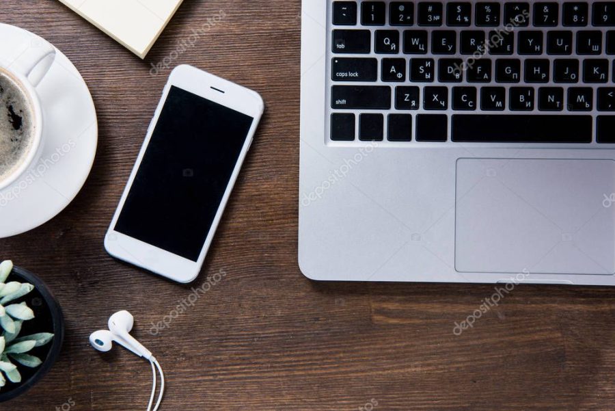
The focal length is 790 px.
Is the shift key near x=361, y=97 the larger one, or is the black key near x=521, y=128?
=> The black key.
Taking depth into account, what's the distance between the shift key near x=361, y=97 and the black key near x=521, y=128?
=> Approx. 107 mm.
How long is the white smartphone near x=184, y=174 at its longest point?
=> Approx. 139 mm.
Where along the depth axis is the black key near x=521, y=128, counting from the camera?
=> Approx. 516 mm.
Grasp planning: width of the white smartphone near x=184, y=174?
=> Approx. 67 mm.
